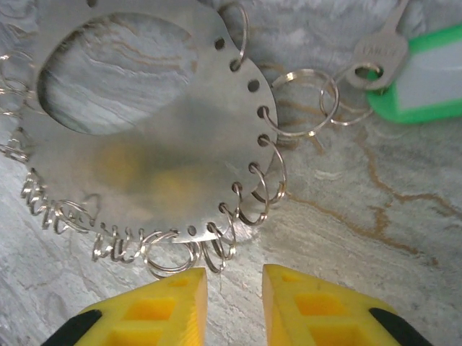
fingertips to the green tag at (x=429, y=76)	51 millimeters right, 64 millimeters up, 7 millimeters forward
